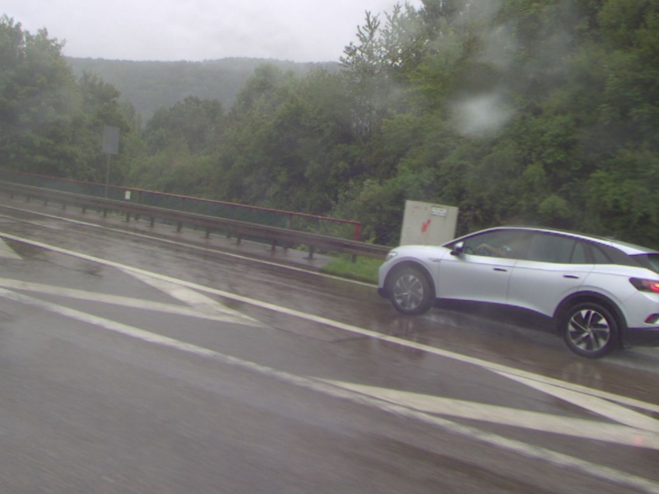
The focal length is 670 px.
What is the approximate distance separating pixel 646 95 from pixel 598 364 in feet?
33.9

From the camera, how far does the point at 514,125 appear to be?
19850 millimetres

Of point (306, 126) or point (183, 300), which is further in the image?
point (306, 126)

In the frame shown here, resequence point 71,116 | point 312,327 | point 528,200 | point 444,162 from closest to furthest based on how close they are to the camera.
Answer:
1. point 312,327
2. point 528,200
3. point 444,162
4. point 71,116

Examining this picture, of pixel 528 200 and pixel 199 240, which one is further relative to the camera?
pixel 199 240

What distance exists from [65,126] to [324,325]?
32132mm

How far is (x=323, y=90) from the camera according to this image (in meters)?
55.5

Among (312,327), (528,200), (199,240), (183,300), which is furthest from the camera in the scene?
(199,240)

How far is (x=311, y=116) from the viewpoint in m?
60.6

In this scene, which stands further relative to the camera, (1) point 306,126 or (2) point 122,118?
(1) point 306,126

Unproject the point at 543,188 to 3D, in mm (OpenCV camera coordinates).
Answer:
(5807, -1529, 18190)

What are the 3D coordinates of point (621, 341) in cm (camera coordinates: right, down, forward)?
(377, 117, 880)

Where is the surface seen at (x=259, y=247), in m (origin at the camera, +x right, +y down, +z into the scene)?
(-2.01, 0.01, 19.12)

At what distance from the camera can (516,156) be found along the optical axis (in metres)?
18.3

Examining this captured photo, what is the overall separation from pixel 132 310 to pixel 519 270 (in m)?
5.31

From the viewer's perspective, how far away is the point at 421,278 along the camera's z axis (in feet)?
34.5

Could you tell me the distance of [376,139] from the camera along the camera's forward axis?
5719 centimetres

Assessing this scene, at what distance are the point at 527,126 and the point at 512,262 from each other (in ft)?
37.9

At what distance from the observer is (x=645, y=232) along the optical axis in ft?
51.9

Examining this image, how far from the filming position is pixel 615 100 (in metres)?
17.1

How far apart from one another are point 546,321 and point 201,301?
4752mm

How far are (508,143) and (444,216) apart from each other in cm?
316

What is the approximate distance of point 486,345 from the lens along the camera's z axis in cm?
923
